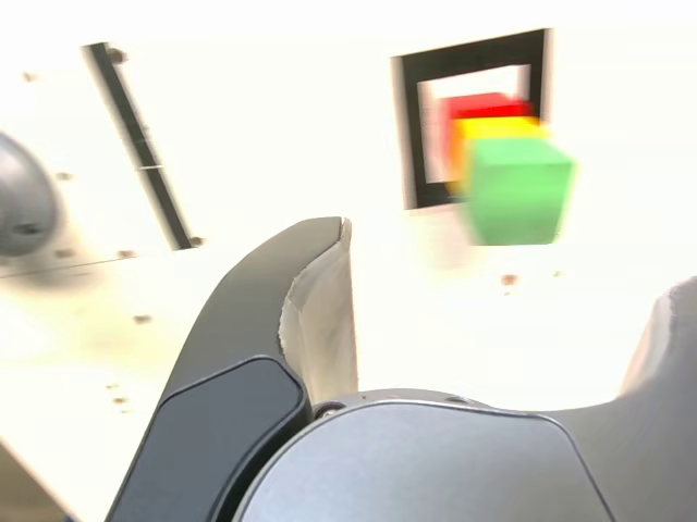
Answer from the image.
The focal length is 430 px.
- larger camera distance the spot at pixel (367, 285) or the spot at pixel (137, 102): The spot at pixel (367, 285)
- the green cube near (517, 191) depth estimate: 7.2 in
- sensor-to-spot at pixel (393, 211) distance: 12.6 in
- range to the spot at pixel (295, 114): 11.2 in
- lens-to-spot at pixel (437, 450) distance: 2.1 in
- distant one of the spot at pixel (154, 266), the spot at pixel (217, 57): The spot at pixel (154, 266)
